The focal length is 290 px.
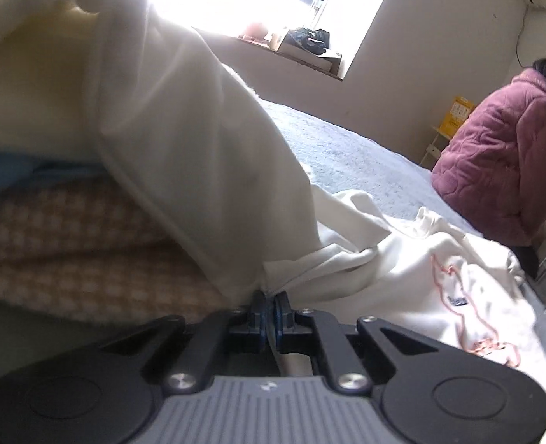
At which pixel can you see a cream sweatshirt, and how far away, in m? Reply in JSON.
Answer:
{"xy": [195, 149], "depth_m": 0.129}

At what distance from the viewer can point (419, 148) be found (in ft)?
5.656

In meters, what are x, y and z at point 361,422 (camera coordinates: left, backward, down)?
(-0.017, -0.045, 0.039)

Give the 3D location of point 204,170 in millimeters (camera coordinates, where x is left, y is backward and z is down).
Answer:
(33, -133, -25)

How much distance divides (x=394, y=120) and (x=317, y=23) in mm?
939

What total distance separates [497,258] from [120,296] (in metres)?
0.544

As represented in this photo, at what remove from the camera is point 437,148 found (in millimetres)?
1690

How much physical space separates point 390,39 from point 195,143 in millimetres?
1645

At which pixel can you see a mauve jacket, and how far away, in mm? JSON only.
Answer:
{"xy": [499, 164], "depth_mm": 615}

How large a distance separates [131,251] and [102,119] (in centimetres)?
8.5

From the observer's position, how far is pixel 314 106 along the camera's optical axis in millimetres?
1470

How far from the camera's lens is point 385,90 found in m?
1.471

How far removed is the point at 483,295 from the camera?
309mm

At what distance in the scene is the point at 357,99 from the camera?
1491 millimetres

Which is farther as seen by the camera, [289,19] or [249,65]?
[289,19]

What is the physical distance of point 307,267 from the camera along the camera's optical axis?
0.157 m

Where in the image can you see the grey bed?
[359,157]

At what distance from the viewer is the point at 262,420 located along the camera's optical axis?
0.153 ft

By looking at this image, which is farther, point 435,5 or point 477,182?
point 435,5
